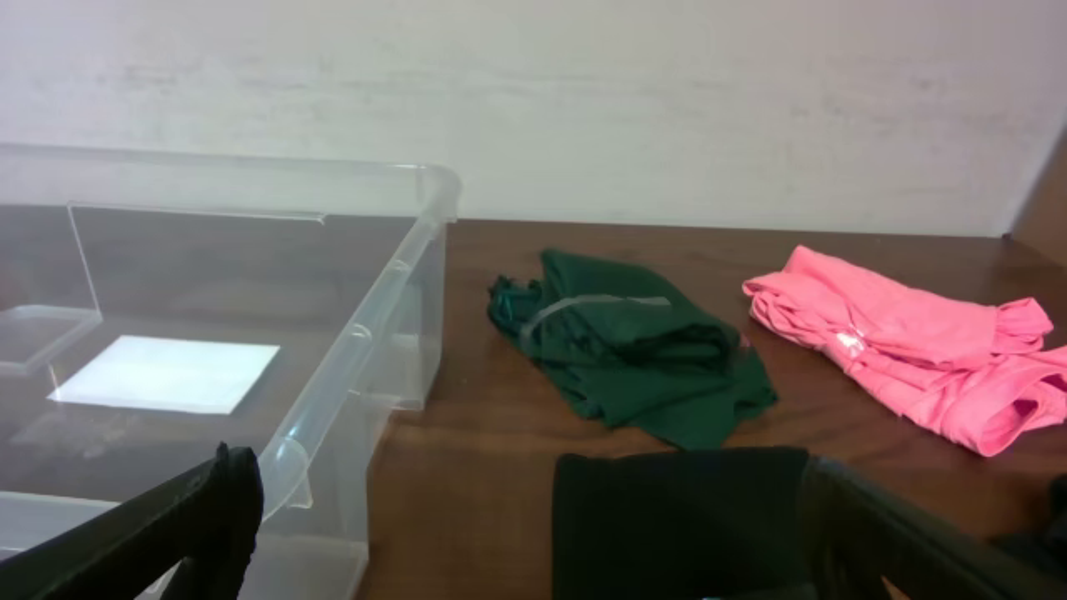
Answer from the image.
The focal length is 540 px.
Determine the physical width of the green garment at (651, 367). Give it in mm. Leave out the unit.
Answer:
177
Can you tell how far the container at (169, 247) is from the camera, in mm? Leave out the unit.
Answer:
384
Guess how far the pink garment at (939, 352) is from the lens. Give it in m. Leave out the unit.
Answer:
0.366
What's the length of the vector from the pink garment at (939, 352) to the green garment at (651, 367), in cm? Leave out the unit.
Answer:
20.3
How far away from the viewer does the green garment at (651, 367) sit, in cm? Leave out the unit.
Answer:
35.1
